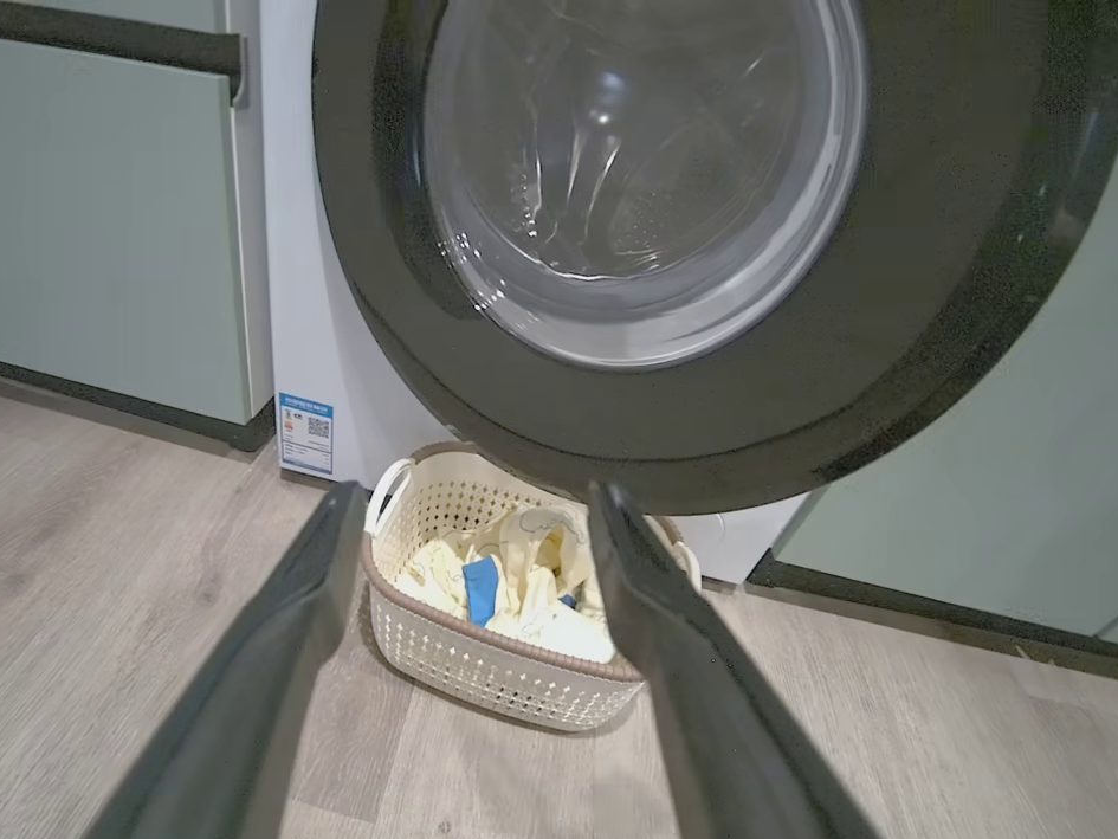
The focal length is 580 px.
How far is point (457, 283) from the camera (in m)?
0.533
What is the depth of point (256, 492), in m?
0.760
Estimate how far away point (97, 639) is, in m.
0.574
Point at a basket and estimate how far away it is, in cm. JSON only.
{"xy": [556, 690], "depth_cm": 49.2}
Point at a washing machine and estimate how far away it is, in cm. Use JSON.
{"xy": [677, 228], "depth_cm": 49.7}
